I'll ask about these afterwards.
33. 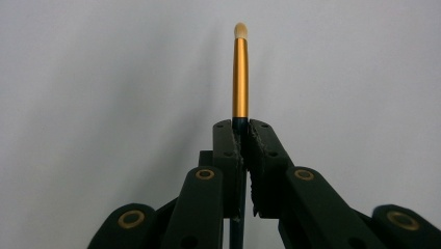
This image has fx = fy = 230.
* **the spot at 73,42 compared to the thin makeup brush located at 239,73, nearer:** The thin makeup brush located at 239,73
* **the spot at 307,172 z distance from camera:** 7.2cm
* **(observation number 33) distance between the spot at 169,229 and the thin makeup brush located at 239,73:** 6.7cm
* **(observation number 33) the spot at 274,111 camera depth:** 15.1cm
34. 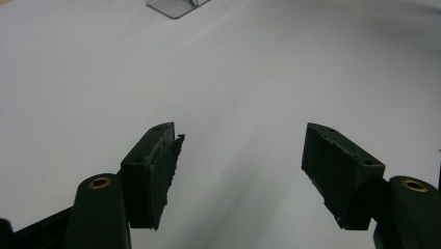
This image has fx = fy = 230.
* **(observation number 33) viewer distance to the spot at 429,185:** 15.3cm
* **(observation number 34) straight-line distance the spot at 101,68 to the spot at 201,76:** 10.6cm
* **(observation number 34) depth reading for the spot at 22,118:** 19.9cm
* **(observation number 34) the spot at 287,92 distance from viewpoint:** 23.1cm
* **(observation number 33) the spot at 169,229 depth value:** 5.0cm
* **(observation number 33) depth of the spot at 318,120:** 15.3cm
